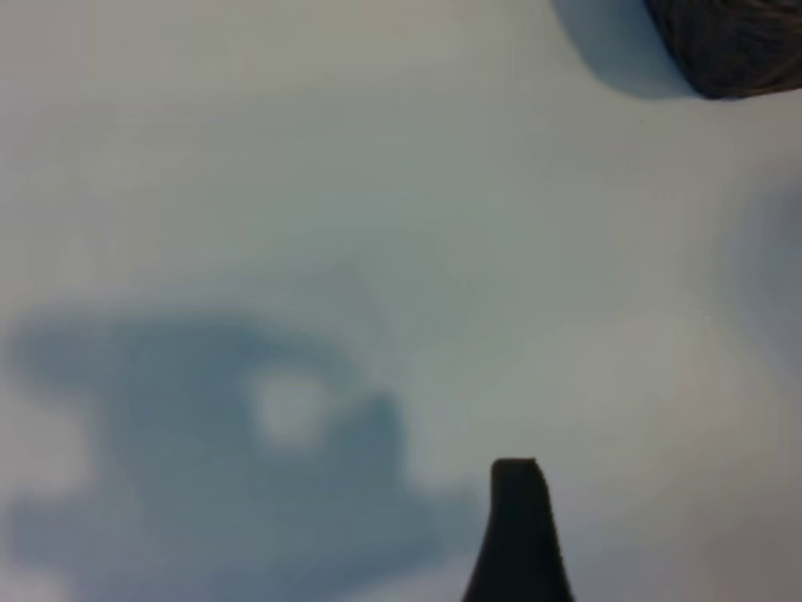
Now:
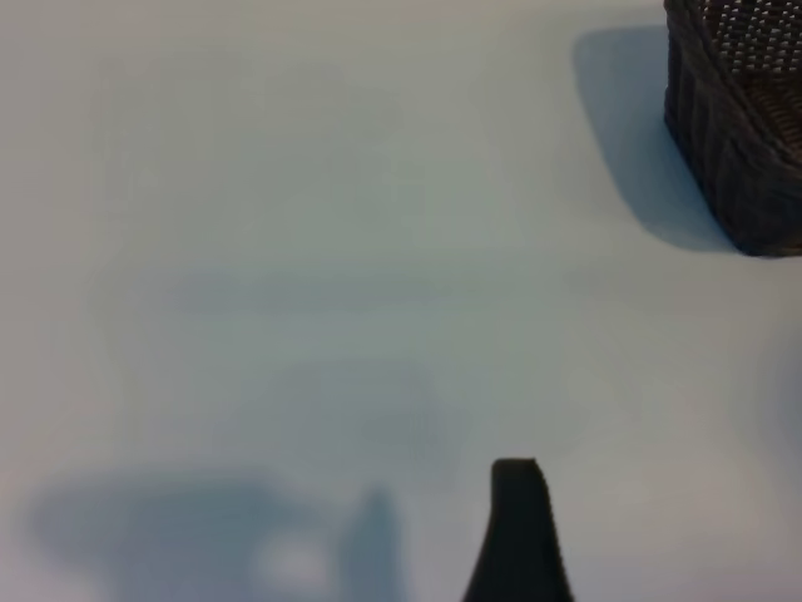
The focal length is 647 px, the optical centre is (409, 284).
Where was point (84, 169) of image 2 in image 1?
out of view
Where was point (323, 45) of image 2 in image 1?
out of view
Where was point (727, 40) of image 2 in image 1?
out of view
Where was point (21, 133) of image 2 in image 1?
out of view
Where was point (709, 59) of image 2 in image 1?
out of view
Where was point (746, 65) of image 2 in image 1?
out of view
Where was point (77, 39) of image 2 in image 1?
out of view
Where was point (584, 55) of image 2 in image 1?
out of view
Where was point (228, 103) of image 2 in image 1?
out of view
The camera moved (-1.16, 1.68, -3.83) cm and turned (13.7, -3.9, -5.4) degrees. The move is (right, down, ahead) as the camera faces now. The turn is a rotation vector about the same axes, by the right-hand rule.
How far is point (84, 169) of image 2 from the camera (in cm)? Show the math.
Same point in image 1: out of view, so can't triangulate
Depth by eye: about 35.9 cm
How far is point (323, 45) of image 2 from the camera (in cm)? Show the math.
Same point in image 1: out of view, so can't triangulate
Depth by eye: about 43.0 cm
